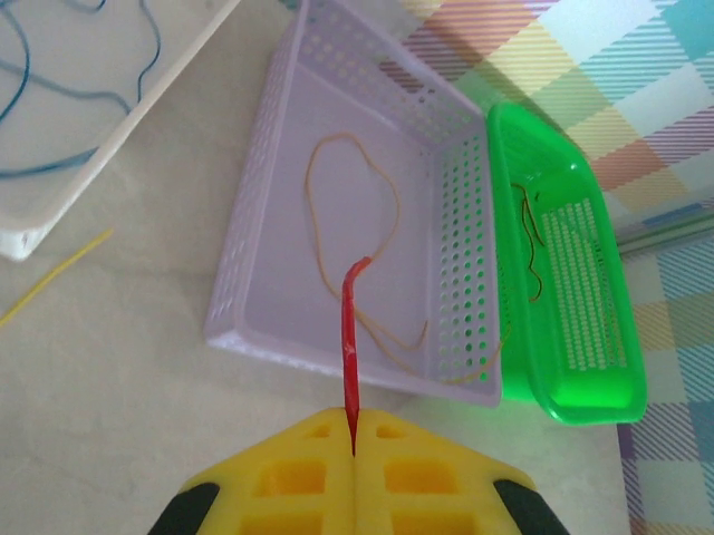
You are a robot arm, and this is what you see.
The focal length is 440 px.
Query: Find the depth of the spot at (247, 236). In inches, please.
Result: About 11.2 inches.
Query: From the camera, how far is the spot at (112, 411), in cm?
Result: About 27.1 centimetres.
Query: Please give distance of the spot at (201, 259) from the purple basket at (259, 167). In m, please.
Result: About 0.083 metres.
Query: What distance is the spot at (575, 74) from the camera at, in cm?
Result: About 53.3 centimetres.
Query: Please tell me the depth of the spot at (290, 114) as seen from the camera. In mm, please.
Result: About 432 millimetres.
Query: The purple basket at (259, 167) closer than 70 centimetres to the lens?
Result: Yes.
